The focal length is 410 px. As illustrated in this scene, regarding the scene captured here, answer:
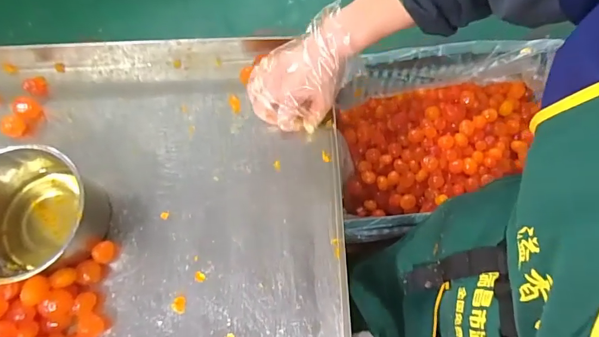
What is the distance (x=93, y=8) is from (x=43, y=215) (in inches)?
53.43

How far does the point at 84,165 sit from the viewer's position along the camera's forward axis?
572 mm

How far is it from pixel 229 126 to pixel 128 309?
26.5 centimetres

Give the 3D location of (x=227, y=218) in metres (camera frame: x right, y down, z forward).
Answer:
(-0.093, 0.066, 0.547)

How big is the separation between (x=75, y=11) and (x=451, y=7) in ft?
5.35

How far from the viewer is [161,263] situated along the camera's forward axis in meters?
0.54

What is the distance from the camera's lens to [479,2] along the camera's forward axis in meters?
0.39

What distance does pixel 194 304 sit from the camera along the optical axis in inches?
20.51

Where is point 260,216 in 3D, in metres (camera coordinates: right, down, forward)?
(-0.050, 0.063, 0.544)

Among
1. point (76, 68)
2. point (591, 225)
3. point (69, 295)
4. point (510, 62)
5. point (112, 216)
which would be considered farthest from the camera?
point (510, 62)

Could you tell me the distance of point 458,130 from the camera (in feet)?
2.50

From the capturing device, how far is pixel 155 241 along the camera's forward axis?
1.786 ft

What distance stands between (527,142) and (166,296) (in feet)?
2.25

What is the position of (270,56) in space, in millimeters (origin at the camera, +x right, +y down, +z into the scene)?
(-36, -143, 529)

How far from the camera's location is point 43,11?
61.77 inches

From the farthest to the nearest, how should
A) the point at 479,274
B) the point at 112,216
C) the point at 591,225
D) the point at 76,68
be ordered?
the point at 76,68
the point at 112,216
the point at 479,274
the point at 591,225

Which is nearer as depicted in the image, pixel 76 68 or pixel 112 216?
pixel 112 216

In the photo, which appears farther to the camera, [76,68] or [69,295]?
[76,68]

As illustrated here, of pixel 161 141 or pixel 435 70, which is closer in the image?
pixel 161 141

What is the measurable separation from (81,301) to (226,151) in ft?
0.82

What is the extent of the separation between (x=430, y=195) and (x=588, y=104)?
0.54 m

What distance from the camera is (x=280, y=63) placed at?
1.703ft

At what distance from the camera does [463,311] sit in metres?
0.38
